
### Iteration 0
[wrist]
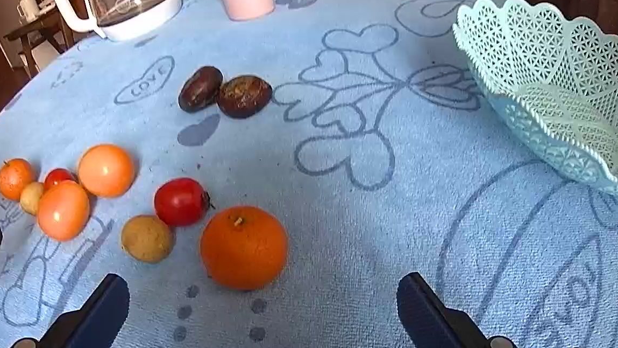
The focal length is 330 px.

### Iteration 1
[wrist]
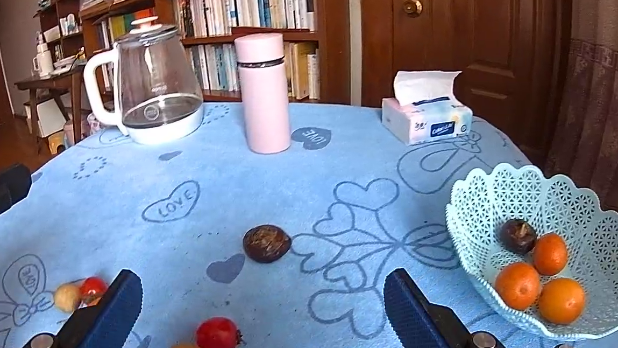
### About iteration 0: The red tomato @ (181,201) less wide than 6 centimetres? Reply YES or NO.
YES

